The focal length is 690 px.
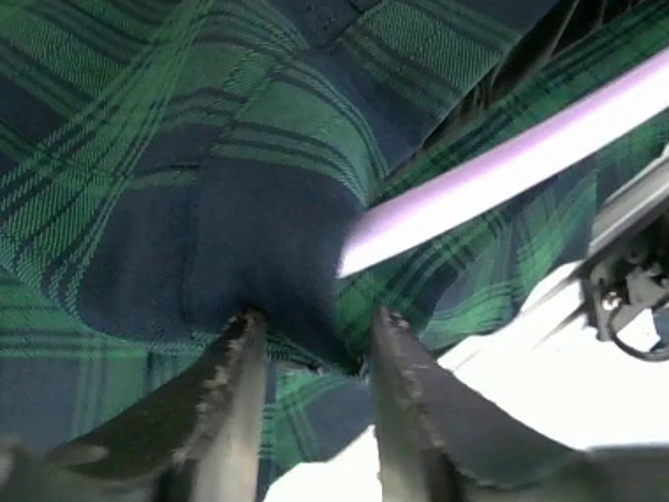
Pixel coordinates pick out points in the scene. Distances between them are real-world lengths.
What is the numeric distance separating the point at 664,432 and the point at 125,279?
0.58m

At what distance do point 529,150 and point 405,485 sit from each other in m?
0.08

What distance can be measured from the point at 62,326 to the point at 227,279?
163 mm

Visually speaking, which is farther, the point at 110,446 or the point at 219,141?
the point at 219,141

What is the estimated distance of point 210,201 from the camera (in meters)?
0.15

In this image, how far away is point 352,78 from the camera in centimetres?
17.4

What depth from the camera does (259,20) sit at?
181mm

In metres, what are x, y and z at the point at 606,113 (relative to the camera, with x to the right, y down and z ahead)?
(0.054, -0.028, 0.138)

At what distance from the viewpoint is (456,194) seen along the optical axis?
13.7 centimetres

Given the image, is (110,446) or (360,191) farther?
(360,191)

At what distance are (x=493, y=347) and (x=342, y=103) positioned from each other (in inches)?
12.83

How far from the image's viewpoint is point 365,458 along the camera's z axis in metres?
0.41

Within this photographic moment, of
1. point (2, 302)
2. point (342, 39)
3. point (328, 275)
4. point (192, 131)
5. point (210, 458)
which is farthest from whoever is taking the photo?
point (2, 302)

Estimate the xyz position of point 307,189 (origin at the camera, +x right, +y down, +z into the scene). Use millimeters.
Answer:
(-6, -13, 140)

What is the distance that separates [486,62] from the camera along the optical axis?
17.3 cm

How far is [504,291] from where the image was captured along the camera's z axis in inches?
16.10

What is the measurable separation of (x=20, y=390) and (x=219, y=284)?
176 mm

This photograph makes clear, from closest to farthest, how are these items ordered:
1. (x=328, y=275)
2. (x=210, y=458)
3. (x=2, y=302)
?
(x=210, y=458) < (x=328, y=275) < (x=2, y=302)

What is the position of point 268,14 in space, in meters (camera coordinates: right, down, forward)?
(-0.018, -0.064, 0.184)

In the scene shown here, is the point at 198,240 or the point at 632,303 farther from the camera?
the point at 632,303

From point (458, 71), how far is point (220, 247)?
7.6 cm

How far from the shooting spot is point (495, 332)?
42.8 centimetres

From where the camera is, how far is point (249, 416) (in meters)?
0.12
